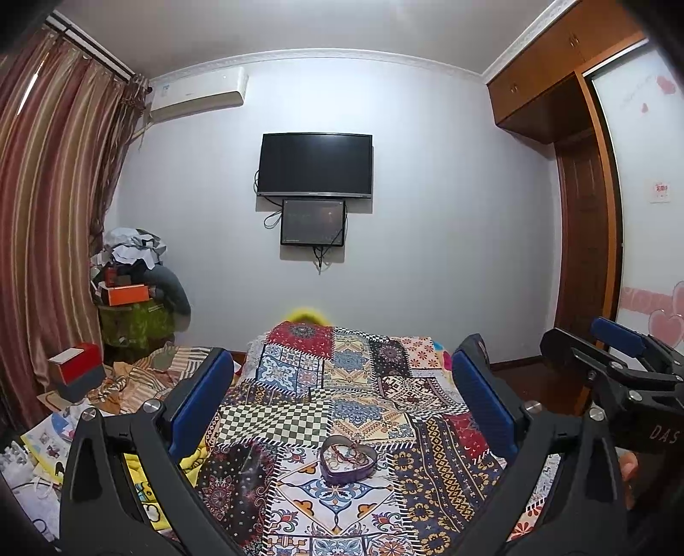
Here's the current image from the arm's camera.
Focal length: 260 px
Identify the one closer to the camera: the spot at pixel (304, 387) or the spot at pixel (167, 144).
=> The spot at pixel (304, 387)
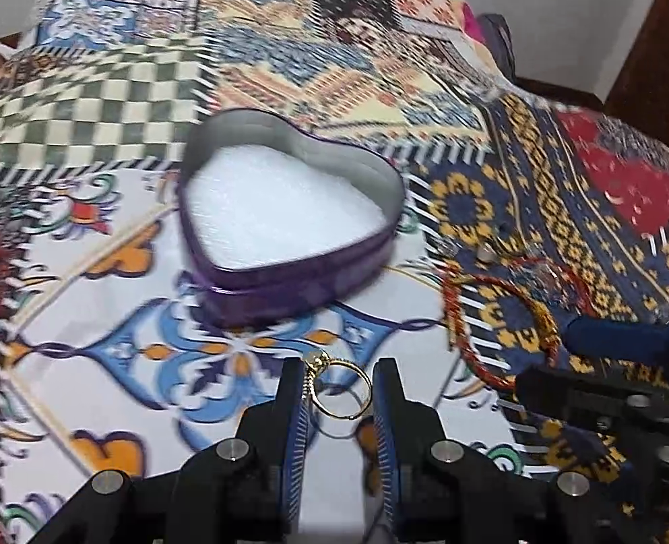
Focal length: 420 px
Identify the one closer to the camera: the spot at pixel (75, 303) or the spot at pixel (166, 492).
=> The spot at pixel (166, 492)
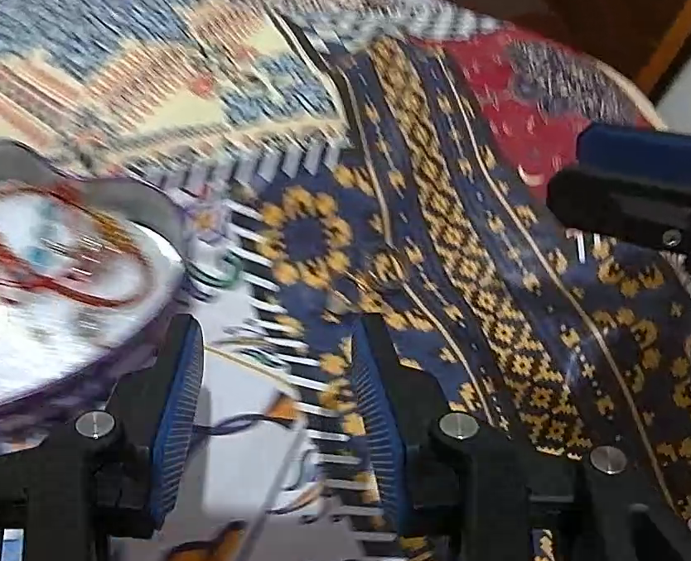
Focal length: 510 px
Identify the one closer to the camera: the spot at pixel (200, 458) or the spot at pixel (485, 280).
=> The spot at pixel (200, 458)
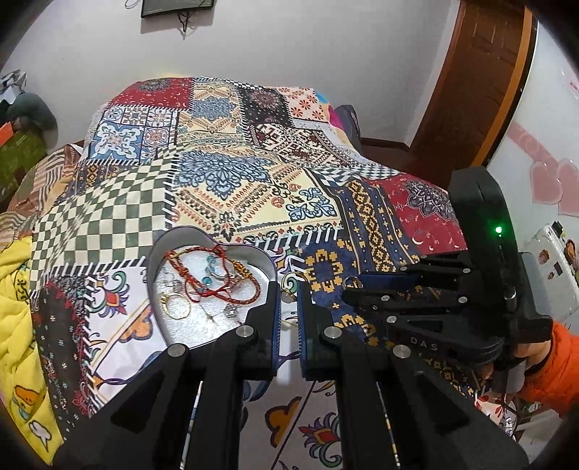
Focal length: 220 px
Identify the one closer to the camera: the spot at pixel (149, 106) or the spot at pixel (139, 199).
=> The spot at pixel (139, 199)
